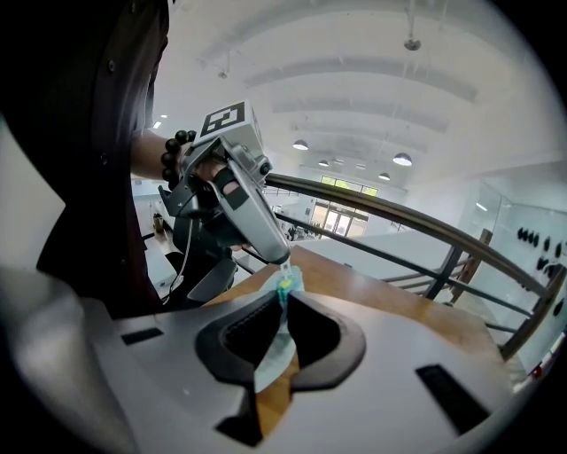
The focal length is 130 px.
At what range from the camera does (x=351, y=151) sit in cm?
527.0

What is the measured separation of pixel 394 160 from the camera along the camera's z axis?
2730mm

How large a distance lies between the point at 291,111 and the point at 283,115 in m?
0.472

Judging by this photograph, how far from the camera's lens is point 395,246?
165.9cm

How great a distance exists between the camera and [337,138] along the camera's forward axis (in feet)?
15.562

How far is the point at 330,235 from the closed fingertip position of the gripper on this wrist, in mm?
615

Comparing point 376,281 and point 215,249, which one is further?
point 215,249

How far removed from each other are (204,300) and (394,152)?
6601 mm

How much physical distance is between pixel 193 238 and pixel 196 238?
0.080 ft

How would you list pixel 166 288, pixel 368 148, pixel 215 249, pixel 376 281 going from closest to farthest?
pixel 376 281
pixel 166 288
pixel 215 249
pixel 368 148

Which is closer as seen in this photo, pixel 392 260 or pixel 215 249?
pixel 392 260

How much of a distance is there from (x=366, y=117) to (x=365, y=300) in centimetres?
498.0

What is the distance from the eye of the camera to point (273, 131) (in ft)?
16.154

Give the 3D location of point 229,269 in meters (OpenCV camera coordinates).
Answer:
(-0.216, 0.184, 0.501)

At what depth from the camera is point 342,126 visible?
154.24 inches

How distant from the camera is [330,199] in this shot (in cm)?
62.1

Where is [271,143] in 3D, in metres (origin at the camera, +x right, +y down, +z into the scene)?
(-0.518, -3.545, 5.334)

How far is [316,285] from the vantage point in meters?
0.371

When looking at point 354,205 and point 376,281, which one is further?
point 354,205

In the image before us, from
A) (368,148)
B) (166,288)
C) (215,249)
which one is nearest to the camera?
(166,288)

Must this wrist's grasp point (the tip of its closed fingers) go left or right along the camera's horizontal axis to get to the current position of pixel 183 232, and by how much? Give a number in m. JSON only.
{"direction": "left", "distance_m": 0.625}

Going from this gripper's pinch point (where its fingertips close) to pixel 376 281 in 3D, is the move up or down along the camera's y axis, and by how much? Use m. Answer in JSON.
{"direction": "down", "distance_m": 0.163}

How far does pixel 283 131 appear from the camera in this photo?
5.153 meters

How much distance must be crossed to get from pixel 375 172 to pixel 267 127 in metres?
5.112

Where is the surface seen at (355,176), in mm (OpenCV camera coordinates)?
(3557, -2344, 5875)

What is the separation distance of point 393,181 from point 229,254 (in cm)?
710.4

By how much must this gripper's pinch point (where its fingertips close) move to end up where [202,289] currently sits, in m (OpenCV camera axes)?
(-0.257, 0.162, 0.263)
